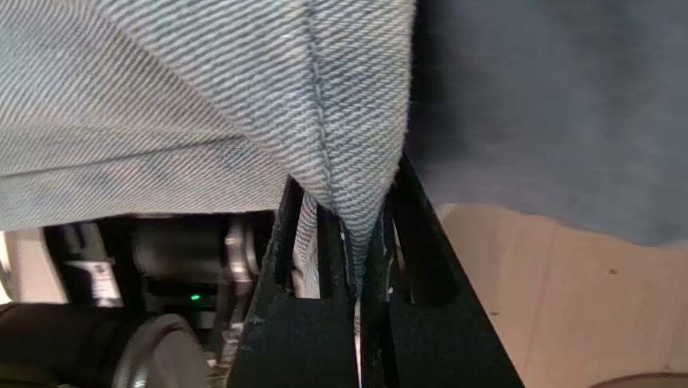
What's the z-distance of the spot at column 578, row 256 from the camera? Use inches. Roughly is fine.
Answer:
34
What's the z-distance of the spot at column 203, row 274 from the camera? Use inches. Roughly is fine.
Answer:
26
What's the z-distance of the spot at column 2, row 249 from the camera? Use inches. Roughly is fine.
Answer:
27
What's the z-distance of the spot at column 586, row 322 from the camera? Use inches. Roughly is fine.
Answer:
36
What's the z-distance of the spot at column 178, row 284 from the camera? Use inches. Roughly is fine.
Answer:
27
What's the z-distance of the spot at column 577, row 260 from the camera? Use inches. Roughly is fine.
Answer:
34
